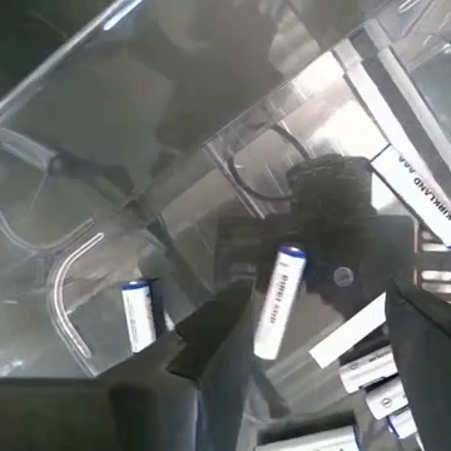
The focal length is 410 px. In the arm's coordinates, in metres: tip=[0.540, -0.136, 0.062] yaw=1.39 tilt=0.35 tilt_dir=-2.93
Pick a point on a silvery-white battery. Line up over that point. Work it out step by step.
Silvery-white battery: pixel (276, 301)
Spot straight below the gripper: (321, 270)
Error right in the picture ≈ -0.018 m
Error up in the picture ≈ -0.012 m
Picture right, in the arm's axes = (cos(yaw), sin(yaw)) = (cos(1.39), sin(1.39)) = (0.180, 0.984)
Picture up, in the arm's axes = (-sin(yaw), cos(yaw)) = (-0.984, 0.180)
Move = error right × picture right + error up × picture up = -0.018 × (0.180, 0.984) + (-0.012) × (-0.984, 0.180) = (0.009, -0.020) m
Goal = tip + move = (0.540, -0.136) + (0.009, -0.020) = (0.549, -0.156) m
Distance to move = √(0.009² + (-0.020)²) = 0.022 m
Lined up to begin with (within 0.02 m)? 0.022 ≥ 0.02, so no
